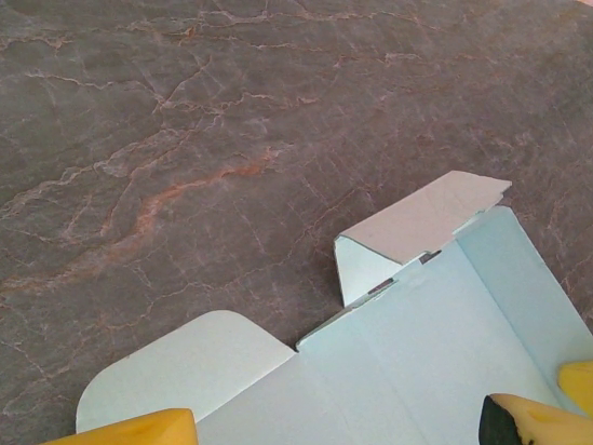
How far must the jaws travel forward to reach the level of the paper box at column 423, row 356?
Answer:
12.3 cm.
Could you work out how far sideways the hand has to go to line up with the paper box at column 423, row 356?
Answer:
Right 4.9 cm.
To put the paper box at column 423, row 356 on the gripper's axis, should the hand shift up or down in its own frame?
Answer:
Down.
